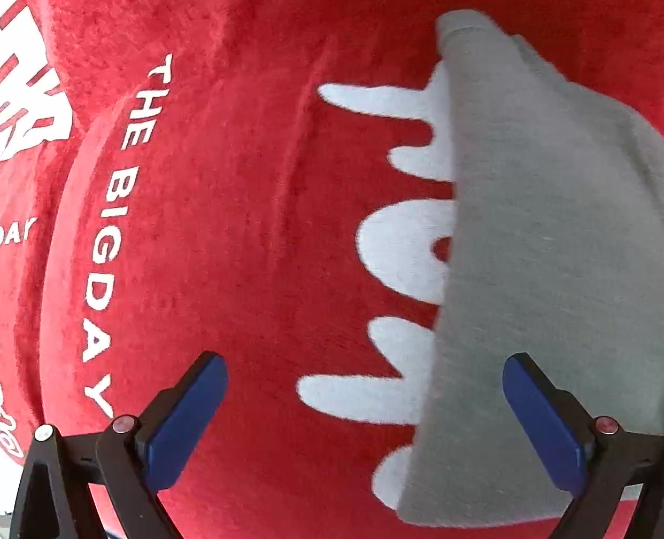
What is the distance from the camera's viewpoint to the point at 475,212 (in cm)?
14.1

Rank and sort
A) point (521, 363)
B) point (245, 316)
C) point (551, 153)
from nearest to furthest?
point (521, 363), point (551, 153), point (245, 316)

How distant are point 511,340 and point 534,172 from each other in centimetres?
8.3

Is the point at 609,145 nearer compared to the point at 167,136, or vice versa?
the point at 609,145

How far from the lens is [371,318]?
181 mm

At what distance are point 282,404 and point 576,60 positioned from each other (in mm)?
328

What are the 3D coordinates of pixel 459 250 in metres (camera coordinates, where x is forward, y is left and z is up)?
(0.139, -0.056, 0.008)

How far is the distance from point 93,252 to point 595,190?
0.347 m

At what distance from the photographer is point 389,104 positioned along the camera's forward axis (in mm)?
202

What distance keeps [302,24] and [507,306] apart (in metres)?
0.227

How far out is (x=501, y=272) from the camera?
0.438 ft

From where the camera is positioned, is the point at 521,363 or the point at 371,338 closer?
the point at 521,363

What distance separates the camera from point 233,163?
21.1cm

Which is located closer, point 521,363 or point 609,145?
point 521,363

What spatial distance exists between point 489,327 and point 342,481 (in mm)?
123

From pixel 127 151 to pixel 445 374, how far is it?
0.952 ft

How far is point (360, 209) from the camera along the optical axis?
194 mm

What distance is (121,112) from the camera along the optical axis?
24.1cm

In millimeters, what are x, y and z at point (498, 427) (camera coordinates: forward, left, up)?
(120, -71, -71)

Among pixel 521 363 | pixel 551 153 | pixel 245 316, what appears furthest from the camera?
pixel 245 316

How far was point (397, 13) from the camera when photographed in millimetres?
175

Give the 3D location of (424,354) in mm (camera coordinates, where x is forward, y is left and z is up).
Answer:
(173, -50, -47)

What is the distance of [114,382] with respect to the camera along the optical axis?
7.69 inches
